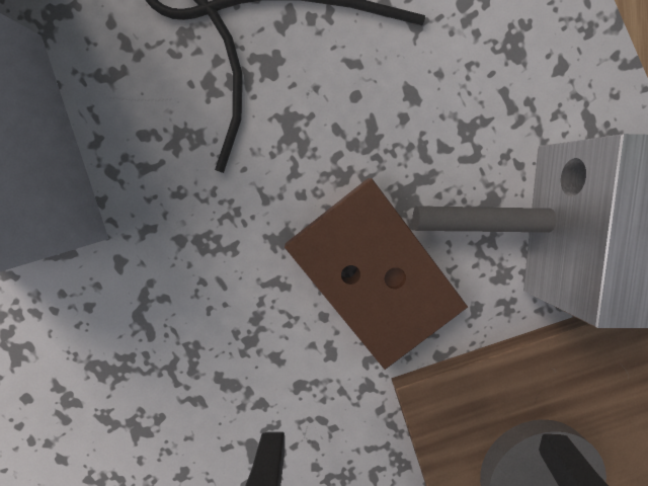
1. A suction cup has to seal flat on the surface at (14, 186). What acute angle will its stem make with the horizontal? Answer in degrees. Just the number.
0
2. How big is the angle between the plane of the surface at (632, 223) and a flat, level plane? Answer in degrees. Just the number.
0
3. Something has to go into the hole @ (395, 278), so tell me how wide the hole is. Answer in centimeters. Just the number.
0.9
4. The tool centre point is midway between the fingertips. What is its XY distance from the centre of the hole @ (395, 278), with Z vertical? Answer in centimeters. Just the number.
3.8
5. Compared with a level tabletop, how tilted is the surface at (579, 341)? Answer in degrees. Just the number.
0
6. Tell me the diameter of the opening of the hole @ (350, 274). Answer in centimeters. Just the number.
0.8
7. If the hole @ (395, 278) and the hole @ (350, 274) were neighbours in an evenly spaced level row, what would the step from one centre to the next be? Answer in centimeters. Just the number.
1.9
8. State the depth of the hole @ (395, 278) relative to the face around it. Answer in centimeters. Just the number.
0.4
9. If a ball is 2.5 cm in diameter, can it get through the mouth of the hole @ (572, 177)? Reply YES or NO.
NO
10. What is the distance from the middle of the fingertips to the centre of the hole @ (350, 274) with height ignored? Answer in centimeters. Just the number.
4.1
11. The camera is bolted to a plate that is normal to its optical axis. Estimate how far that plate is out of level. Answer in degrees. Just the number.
10
